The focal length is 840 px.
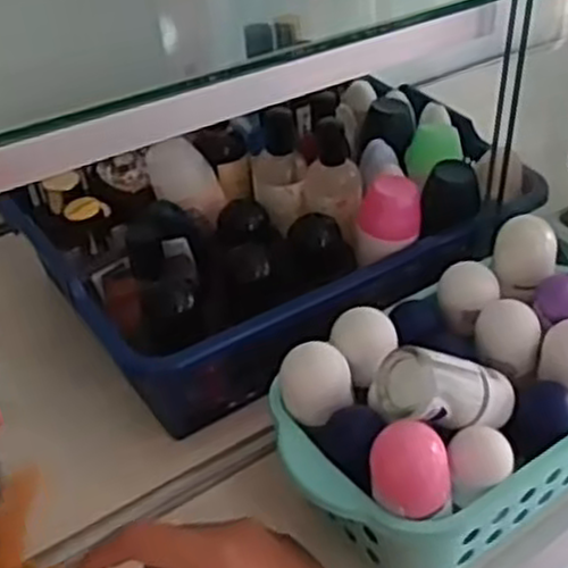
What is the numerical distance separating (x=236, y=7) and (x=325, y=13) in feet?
0.35

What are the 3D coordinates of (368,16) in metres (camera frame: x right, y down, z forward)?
(0.062, -0.195, 0.602)

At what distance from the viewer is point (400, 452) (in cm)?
40.1

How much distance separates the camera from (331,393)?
1.507 feet

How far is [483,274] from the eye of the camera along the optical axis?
510mm

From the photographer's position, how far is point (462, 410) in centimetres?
42.9

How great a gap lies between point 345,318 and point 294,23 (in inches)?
11.46

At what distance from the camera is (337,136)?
578 mm

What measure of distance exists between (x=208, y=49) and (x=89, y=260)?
21.8 cm

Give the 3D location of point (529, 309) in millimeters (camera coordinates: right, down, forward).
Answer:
(145, 15, 483)

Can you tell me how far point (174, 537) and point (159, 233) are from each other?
0.22 m

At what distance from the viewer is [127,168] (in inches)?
24.02

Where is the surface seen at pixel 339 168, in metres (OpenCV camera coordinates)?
(0.040, -0.082, 0.589)

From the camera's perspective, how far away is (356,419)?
1.477 feet

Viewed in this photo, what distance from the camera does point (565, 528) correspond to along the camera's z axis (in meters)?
1.51

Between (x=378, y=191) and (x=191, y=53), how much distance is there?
9.19 inches

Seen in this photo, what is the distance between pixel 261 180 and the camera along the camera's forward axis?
60.7cm
